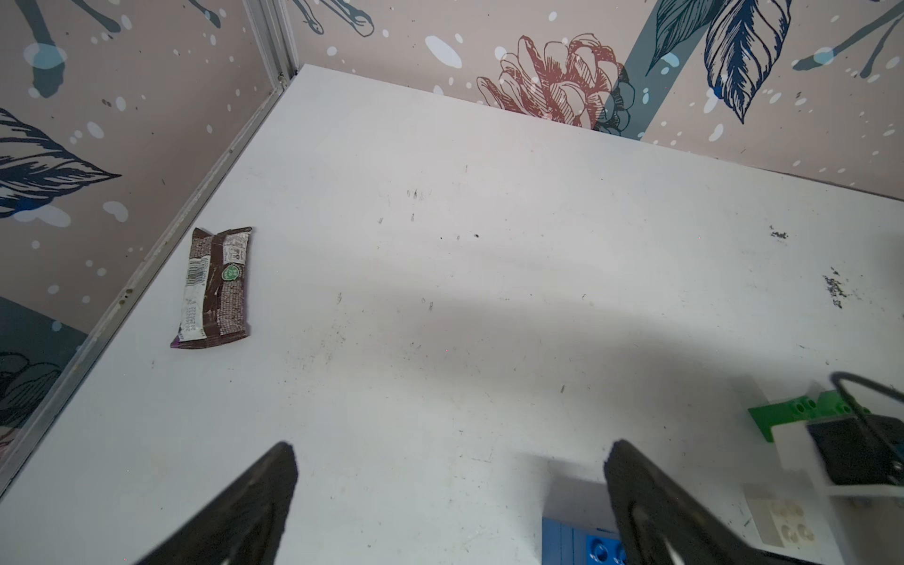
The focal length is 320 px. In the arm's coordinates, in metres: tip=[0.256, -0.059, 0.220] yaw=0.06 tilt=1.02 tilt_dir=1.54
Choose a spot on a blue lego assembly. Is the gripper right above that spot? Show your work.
Blue lego assembly: at (572, 546)
Where the gripper would land: (414, 472)
Error right in the image ≈ 0.121 m
Error up in the image ≈ -0.046 m
Image right, in the arm's axes = (cos(yaw), sin(yaw)) = (cos(0.06), sin(0.06)) = (0.998, 0.060)
Image up, in the arm's axes = (-sin(yaw), cos(yaw)) = (-0.060, 0.998)
Move = error right × image right + error up × image up = 0.121 × (0.998, 0.060) + (-0.046) × (-0.060, 0.998) = (0.124, -0.039) m
Target = tip + move = (0.256, -0.059) + (0.124, -0.039) = (0.380, -0.098) m
Distance to move = √(0.124² + (-0.039)²) = 0.130 m
Lined up (within 0.02 m)? 0.130 ≥ 0.02, so no
